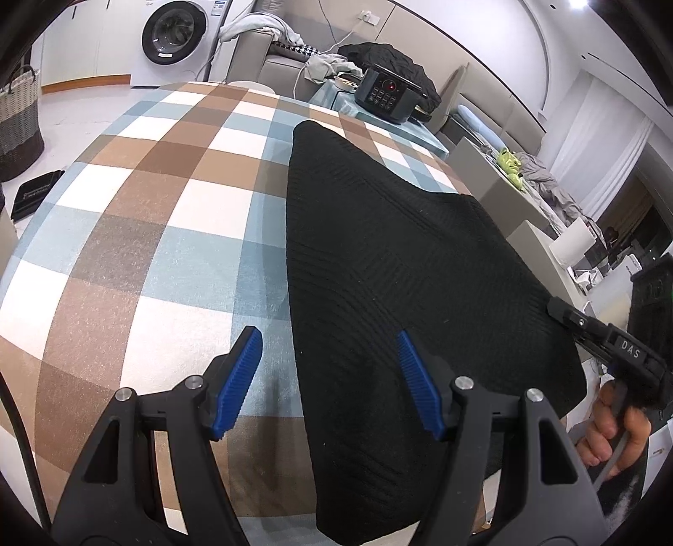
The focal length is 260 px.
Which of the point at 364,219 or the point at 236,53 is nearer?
the point at 364,219

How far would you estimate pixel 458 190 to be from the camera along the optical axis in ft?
1.66

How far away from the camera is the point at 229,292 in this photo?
0.17 m

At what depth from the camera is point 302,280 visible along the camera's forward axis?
0.18 metres

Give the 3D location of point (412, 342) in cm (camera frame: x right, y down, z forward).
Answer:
(3.5, 3.4, 10.1)

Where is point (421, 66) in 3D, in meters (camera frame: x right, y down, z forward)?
(0.789, -1.655, 1.634)

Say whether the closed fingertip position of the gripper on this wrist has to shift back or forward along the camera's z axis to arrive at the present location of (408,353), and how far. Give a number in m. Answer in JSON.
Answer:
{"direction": "back", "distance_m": 0.032}

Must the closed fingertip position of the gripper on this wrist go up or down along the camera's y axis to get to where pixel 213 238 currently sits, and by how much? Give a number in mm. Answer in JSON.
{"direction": "up", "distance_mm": 53}

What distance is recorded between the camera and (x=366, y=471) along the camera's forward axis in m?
0.11

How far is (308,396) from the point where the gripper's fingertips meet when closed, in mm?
44

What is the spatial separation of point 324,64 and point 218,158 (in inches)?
61.03

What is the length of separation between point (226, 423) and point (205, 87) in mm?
535

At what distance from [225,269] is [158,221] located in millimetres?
74

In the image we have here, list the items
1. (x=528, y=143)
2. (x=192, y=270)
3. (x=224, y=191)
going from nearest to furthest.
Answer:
(x=192, y=270)
(x=224, y=191)
(x=528, y=143)

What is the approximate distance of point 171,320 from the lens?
141mm

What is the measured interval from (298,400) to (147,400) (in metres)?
0.10

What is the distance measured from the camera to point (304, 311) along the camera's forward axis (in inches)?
6.50

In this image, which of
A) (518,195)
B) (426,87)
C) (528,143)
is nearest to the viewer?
(518,195)

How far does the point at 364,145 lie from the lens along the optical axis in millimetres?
432

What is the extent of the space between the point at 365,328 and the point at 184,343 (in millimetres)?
118

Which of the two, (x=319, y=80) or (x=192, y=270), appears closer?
(x=192, y=270)

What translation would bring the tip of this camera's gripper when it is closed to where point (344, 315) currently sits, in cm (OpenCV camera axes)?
(1.1, 0.1, 3.8)

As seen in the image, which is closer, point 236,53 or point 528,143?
point 236,53

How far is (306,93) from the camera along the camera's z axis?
57.41 inches

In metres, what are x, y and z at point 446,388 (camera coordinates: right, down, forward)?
(0.038, 0.041, 0.070)

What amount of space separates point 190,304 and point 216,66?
1.98 m

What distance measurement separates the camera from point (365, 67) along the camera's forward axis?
4.695 ft
